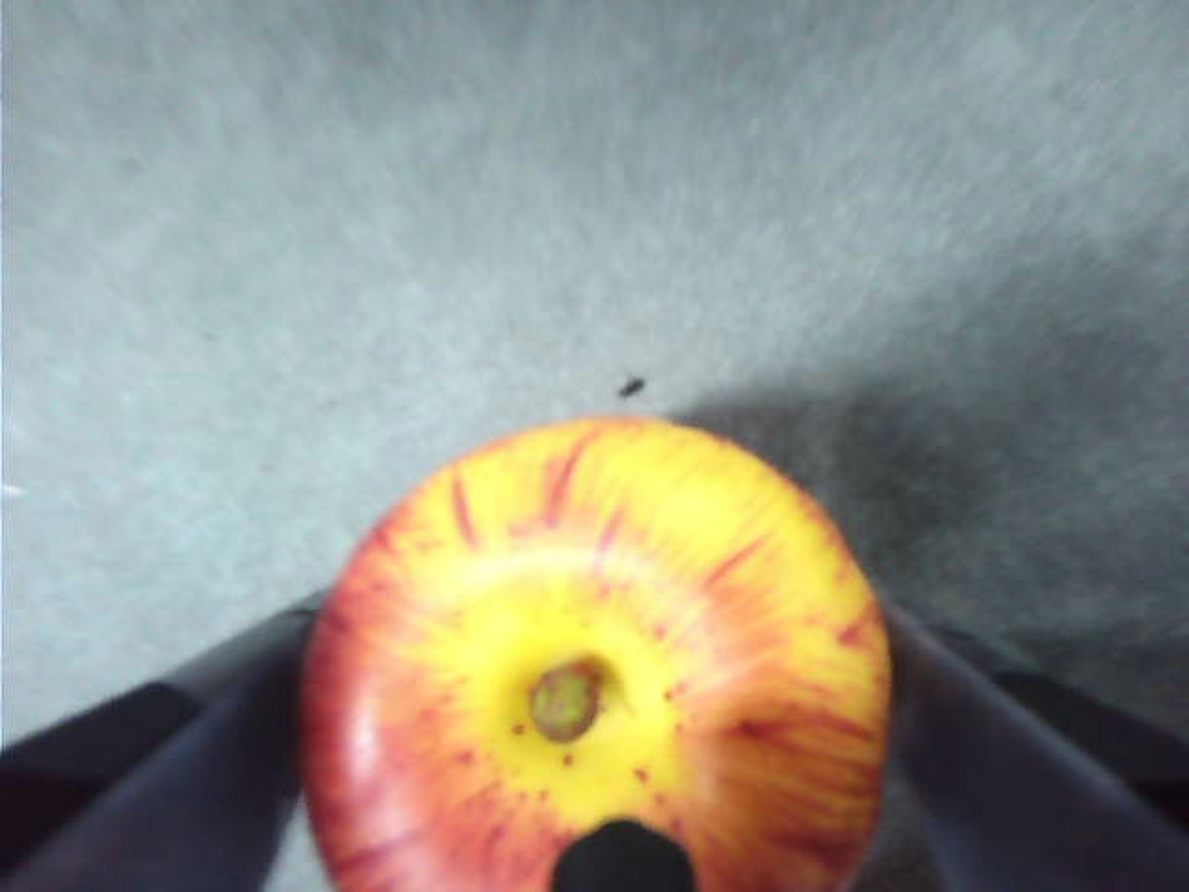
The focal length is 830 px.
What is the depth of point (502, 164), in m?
0.152
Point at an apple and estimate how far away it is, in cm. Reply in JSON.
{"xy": [604, 623], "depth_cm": 8.3}
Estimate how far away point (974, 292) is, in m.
0.146
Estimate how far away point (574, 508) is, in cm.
8.5
